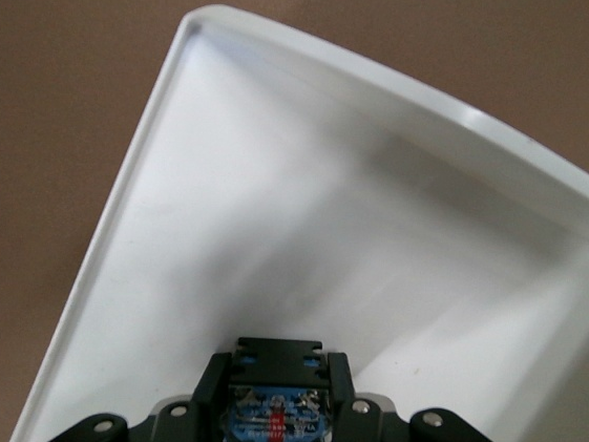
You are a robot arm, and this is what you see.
### Pixel (242,97) vs pixel (337,16): is the first one farther from the camera? Reply YES or NO.
NO

### how about pixel (502,436), is it farther than 400 millimetres from the camera
Reply YES or NO.
NO

### distance pixel (242,97) and pixel (337,16)
Spell it out.
one hundred two millimetres

### If I'm looking through this camera, how far away is pixel (356,282)? Spell it out.
one hundred fifty-eight millimetres

